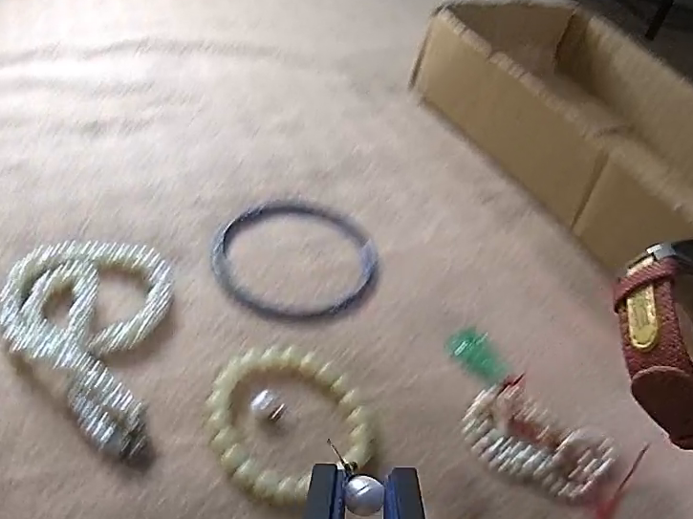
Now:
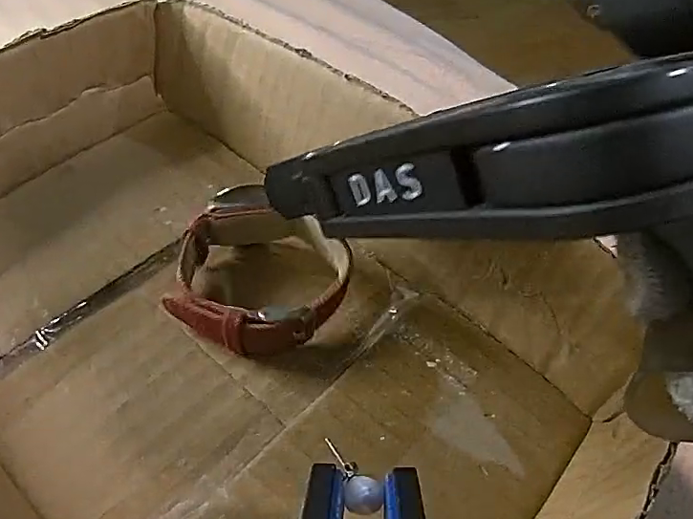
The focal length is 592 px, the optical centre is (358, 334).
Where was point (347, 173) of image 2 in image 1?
moved
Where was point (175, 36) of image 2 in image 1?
[580, 33]
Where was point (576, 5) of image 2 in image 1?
out of view
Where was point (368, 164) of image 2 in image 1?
moved
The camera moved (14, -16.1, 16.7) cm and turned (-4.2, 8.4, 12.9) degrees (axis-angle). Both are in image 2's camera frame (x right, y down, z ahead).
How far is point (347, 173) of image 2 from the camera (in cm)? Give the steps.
In image 1: it moved, so can't triangulate
Depth ≈ 9.4 cm
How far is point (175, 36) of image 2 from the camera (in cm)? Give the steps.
In image 1: (580, 33)
Lens distortion: too large to triangulate
Depth ≈ 23.4 cm
